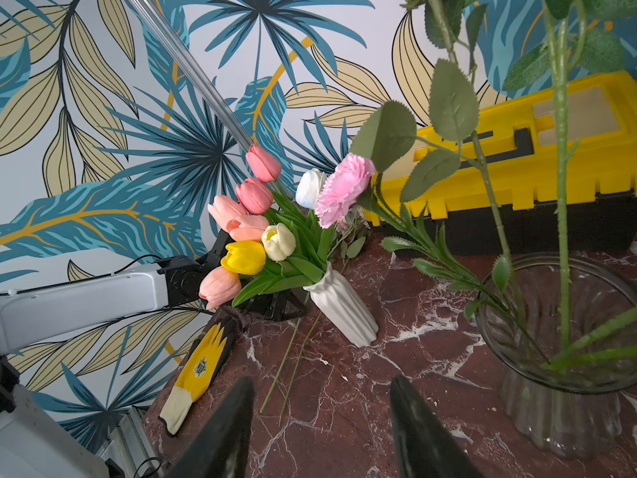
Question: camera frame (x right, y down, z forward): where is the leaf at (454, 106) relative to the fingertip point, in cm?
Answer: (9.0, -13.1, 8.5)

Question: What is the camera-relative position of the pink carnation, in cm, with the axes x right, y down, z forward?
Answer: (1.9, -3.3, 18.0)

